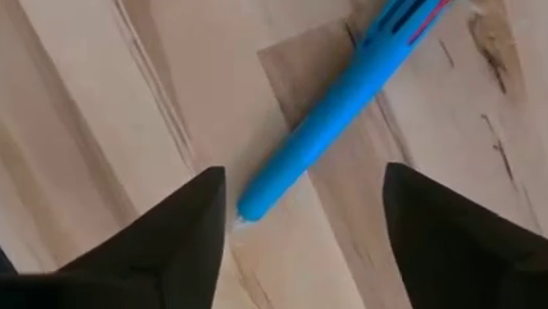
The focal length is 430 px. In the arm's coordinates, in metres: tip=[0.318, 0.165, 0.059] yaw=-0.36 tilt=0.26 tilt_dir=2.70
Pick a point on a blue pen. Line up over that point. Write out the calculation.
Blue pen: pixel (358, 80)
Spot straight below the gripper: (329, 111)
Gap right in the picture: about 0.010 m
Gap up in the picture: about 0.012 m
Picture right, in the arm's axes = (cos(yaw), sin(yaw)) = (cos(-0.36), sin(-0.36)) = (0.936, -0.352)
Picture up, in the arm's axes = (-sin(yaw), cos(yaw)) = (0.352, 0.936)
Move = gap right * picture right + gap up * picture up = 0.010 * (0.936, -0.352) + 0.012 * (0.352, 0.936) = (0.014, 0.008) m
Target = tip + move = (0.318, 0.165) + (0.014, 0.008) = (0.332, 0.173) m
Distance to move = sqrt(0.014^2 + 0.008^2) = 0.016 m
Lined up before the move (within 0.02 m)? 0.016 < 0.02, so yes
